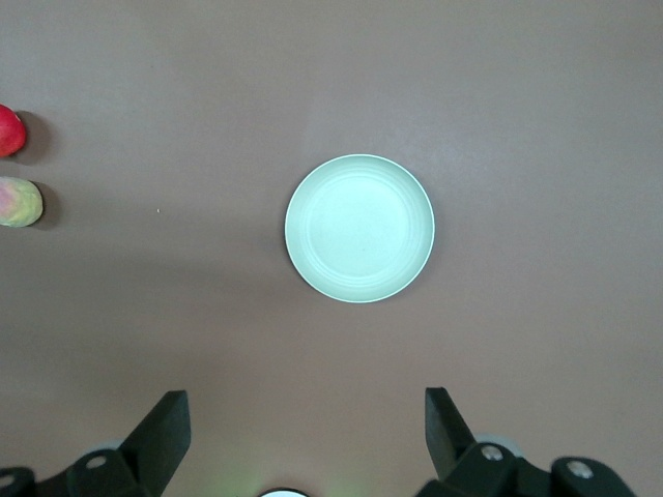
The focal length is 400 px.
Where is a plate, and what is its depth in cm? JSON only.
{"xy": [359, 222], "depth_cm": 61.6}
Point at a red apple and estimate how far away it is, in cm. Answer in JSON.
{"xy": [12, 129], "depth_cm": 57.6}
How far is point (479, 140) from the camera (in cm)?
59.6
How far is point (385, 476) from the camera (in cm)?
68.8
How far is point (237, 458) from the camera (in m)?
0.690
